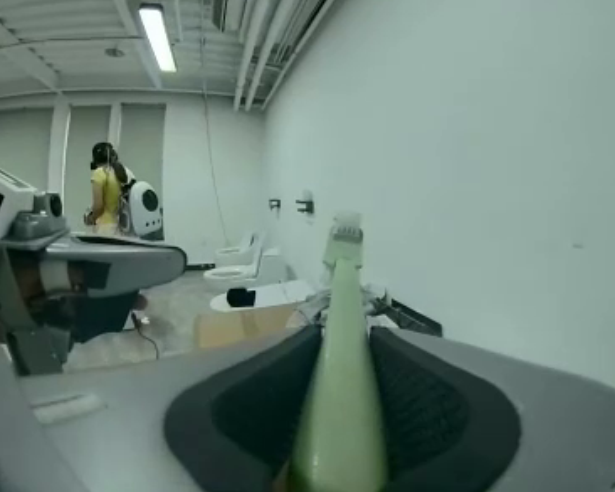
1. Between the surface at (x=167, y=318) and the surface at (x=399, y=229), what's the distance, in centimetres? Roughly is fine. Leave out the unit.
224
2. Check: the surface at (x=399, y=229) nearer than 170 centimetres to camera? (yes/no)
yes
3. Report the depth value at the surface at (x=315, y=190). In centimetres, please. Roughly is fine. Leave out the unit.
175
